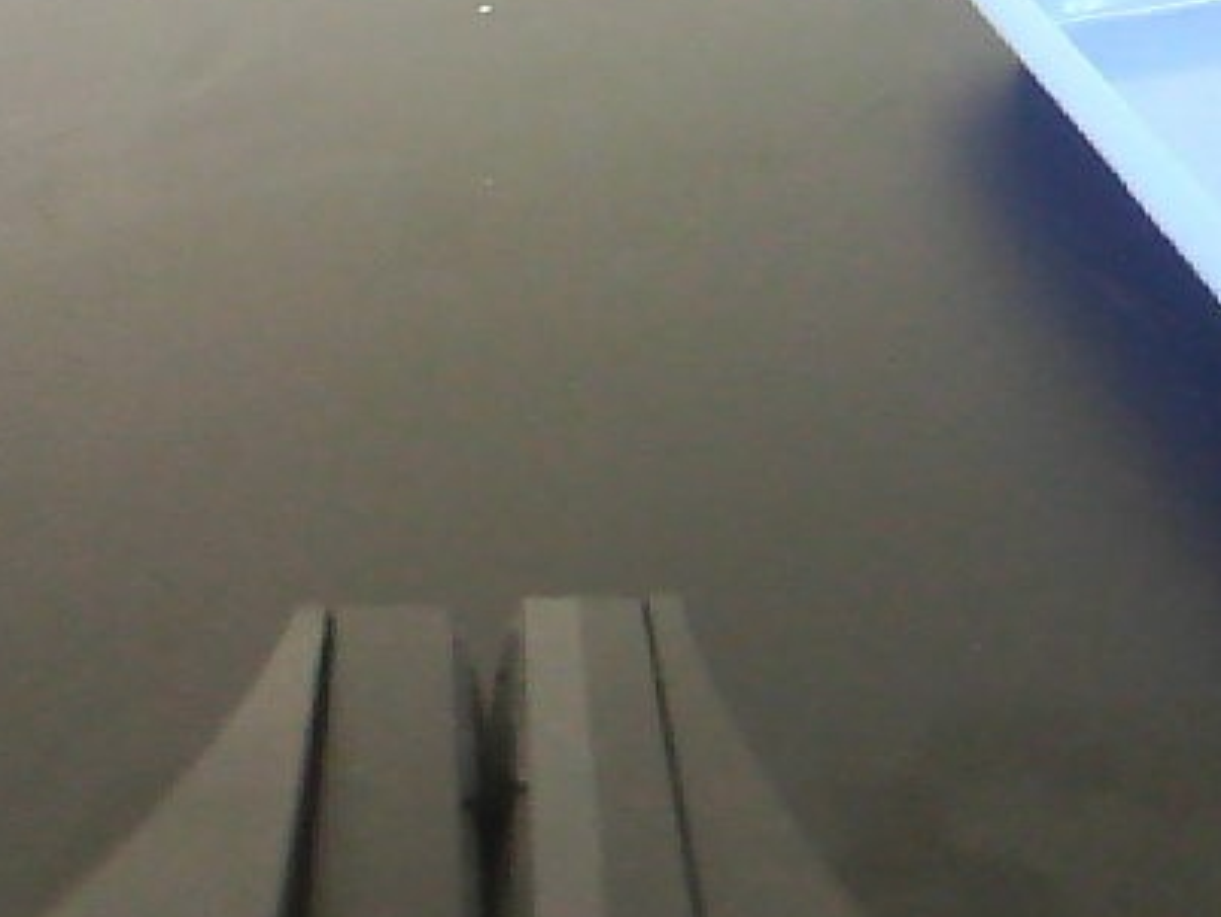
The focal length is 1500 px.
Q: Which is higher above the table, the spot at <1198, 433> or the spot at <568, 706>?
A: the spot at <568, 706>
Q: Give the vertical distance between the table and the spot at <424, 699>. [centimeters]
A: about 13.9 cm
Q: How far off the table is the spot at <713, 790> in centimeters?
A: about 14.0 cm
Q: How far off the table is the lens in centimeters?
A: about 21.6 cm
